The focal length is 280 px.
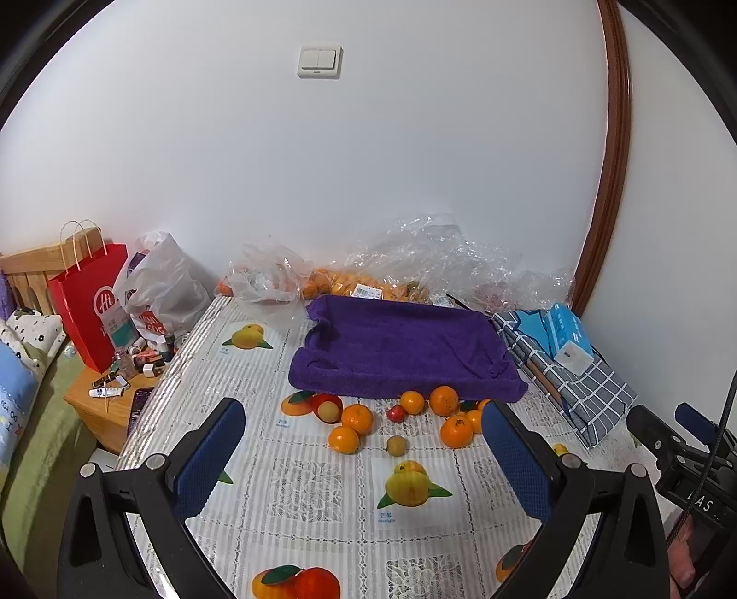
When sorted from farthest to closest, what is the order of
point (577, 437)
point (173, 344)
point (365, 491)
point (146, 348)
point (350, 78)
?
point (146, 348) → point (173, 344) → point (350, 78) → point (577, 437) → point (365, 491)

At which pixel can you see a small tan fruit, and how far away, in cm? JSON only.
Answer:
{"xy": [397, 445], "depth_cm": 31.2}

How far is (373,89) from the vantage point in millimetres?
454

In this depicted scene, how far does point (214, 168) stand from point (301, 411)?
1.872ft

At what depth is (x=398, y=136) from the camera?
0.516m

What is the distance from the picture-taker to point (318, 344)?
430mm

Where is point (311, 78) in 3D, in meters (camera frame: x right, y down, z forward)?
(-0.112, -0.513, 0.432)

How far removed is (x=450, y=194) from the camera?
0.585 m

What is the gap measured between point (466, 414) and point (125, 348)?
827 millimetres

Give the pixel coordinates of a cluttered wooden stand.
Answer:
(111, 396)

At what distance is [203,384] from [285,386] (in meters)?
0.126

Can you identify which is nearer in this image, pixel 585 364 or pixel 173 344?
pixel 585 364

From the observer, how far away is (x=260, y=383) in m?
0.384

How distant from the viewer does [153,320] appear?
52.6cm

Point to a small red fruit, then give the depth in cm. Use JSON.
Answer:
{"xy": [394, 413], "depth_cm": 35.4}

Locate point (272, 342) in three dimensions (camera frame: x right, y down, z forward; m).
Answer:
(-0.156, 0.037, 0.463)

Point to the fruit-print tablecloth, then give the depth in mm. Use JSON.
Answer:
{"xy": [303, 487], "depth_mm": 263}

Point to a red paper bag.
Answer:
(90, 303)

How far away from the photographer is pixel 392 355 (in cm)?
46.8

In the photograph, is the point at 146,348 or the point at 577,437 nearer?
the point at 577,437

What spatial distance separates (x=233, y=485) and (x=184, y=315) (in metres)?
0.465

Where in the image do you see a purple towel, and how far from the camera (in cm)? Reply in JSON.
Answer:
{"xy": [401, 352], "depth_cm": 47.9}

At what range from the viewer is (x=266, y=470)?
10.77 inches
